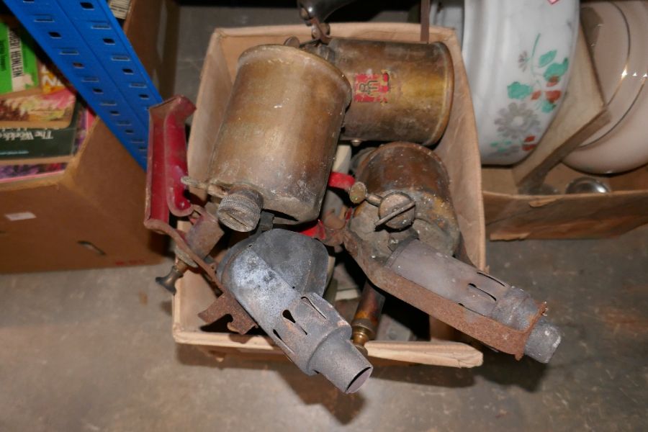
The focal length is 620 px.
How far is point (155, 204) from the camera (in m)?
0.568
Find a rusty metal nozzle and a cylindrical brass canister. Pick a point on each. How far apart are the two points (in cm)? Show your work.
Rusty metal nozzle: at (478, 294), depth ~ 49.8 cm
Cylindrical brass canister: at (281, 130), depth ~ 52.2 cm
Difference in the image plane ~ 20.8 cm
Depth difference = 52.2 - 49.8 = 2.4 cm
Straight-line distance = sqrt(difference in the image plane**2 + depth difference**2) = sqrt(20.8**2 + 2.4**2) = 20.9 cm
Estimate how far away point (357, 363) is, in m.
0.461
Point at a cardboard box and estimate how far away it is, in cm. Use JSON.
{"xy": [446, 150], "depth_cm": 67.0}
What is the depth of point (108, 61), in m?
0.601
